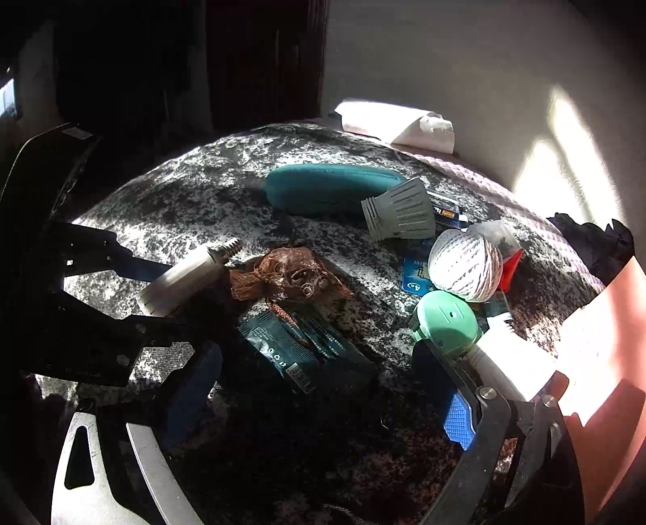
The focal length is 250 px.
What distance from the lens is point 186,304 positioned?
0.563ft

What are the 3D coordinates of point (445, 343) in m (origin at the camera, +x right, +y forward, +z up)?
(0.088, 0.149, -0.048)

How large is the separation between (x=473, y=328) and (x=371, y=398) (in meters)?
0.09

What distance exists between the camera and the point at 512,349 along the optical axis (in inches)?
4.72

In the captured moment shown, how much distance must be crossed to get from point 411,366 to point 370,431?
54 millimetres

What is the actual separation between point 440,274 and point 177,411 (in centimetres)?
18.8

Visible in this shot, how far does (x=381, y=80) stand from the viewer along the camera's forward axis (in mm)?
502

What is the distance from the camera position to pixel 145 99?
1046mm

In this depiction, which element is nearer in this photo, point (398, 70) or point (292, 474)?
point (292, 474)

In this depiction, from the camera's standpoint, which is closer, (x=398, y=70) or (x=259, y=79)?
(x=398, y=70)

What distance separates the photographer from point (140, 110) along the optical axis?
3.493ft

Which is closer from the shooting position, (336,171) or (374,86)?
(336,171)

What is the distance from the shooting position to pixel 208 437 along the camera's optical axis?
0.379ft

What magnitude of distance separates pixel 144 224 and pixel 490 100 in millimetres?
670

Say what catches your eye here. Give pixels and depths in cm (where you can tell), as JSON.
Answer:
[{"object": "green tape", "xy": [444, 323], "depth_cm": 16.0}, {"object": "dark packet", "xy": [307, 355], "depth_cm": 14.7}, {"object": "pink bin", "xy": [606, 323]}]

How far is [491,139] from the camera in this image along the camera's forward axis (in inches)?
15.43

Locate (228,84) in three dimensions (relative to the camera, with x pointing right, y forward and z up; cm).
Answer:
(-53.4, 109.9, 114.1)

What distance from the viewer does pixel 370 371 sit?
0.15 meters
